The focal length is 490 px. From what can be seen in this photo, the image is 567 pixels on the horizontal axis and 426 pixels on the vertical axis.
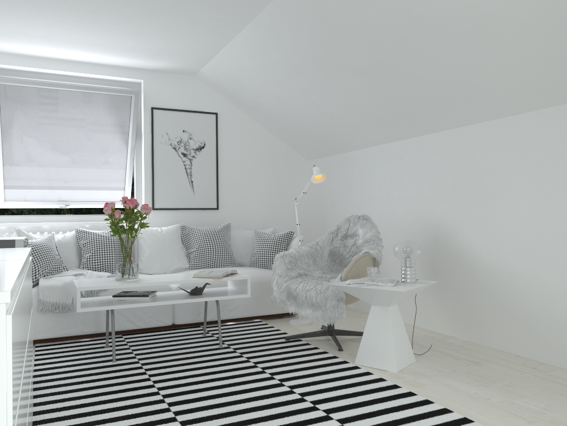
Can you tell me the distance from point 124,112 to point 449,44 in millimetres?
3314

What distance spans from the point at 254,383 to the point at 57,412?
1029 mm

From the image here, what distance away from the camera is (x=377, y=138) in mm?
4572

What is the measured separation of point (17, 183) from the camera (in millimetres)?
4957

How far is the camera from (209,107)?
540cm

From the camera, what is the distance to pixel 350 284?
311 cm

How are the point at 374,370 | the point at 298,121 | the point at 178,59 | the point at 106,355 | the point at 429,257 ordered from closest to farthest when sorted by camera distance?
the point at 374,370
the point at 106,355
the point at 429,257
the point at 178,59
the point at 298,121

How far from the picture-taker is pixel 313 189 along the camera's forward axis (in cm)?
583

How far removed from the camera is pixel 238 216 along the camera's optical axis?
5.54m

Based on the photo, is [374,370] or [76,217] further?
[76,217]

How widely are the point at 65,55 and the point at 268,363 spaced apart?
3442mm

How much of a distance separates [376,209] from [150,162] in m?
2.37

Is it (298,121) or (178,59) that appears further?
(298,121)

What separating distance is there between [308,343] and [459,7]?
2.46m

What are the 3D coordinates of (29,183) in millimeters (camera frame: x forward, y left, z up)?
(4998, 2590, 302)

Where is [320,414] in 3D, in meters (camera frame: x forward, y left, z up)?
(2.37, -0.18, -0.97)

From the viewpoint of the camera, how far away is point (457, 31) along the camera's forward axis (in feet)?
9.54

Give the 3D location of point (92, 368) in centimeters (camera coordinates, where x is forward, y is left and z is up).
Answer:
(313, 122, -99)

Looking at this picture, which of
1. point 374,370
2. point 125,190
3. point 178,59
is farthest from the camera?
point 125,190

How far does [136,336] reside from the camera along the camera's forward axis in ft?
13.0

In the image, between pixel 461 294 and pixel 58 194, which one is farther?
pixel 58 194

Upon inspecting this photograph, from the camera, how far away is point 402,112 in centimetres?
398

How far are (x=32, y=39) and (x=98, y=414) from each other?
329 cm
